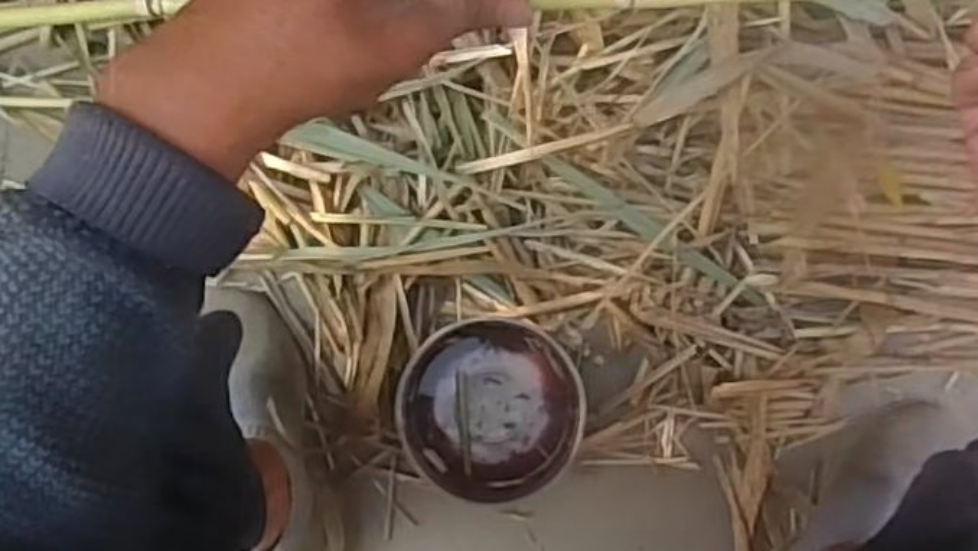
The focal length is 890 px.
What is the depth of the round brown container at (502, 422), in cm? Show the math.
Endpoints: (394, 410), (586, 410)
True size: about 17.2 cm
Size in pixels = 586 - 394 = 192 px
Depth = focal length * true size / size in pixels = 890 * 17.2 / 192 = 79.7 cm
